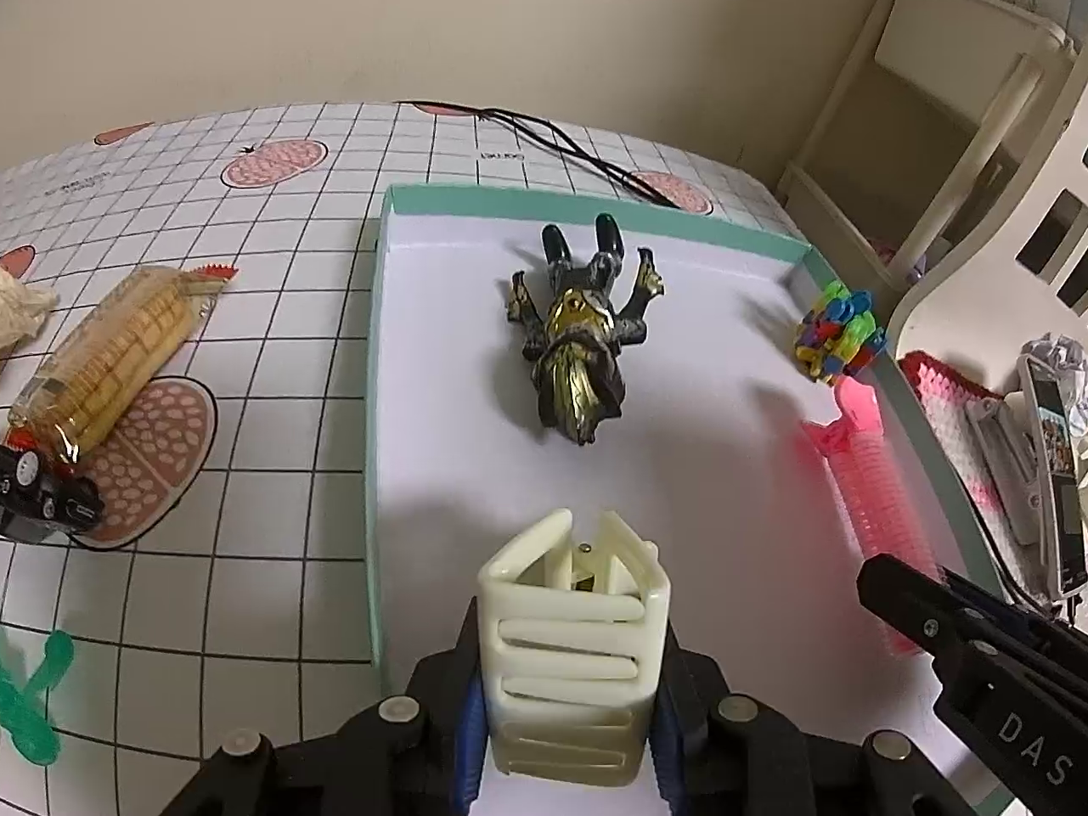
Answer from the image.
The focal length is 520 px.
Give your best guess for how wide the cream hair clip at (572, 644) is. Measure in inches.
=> 1.2 inches
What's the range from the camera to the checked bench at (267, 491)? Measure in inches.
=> 5.5 inches
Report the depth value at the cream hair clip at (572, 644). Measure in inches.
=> 3.3 inches
